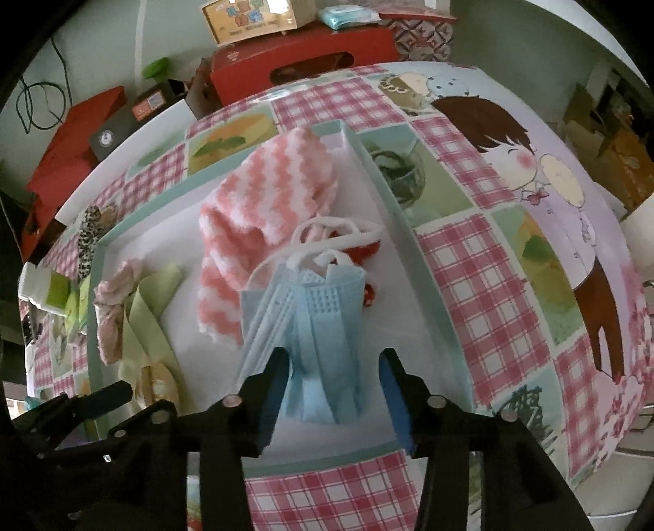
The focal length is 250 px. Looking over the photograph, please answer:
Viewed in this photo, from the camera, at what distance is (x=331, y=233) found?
0.13 meters

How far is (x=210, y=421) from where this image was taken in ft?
0.22

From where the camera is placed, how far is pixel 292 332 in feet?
0.39

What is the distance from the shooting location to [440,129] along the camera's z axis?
0.650ft

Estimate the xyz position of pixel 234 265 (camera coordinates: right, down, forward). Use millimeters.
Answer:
(-54, -13, 134)

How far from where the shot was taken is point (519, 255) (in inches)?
5.84

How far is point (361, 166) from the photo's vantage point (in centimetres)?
17.7

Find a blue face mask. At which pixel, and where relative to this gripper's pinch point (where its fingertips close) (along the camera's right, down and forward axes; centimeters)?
[315, 317], offset (-0.7, -2.4, -2.8)

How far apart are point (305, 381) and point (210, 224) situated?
0.10m

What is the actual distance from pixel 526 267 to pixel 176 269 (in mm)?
272

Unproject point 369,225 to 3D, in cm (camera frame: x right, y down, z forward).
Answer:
(2.1, -3.4, 13.3)

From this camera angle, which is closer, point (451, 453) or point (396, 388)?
point (451, 453)

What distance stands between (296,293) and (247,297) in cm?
3.1

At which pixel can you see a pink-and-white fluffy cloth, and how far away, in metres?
(262, 204), 0.126 metres

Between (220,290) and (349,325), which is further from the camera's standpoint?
(220,290)

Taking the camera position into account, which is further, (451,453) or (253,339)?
(253,339)

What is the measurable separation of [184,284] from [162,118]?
0.32m

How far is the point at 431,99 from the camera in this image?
0.700ft

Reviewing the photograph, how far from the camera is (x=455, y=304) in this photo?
149 millimetres
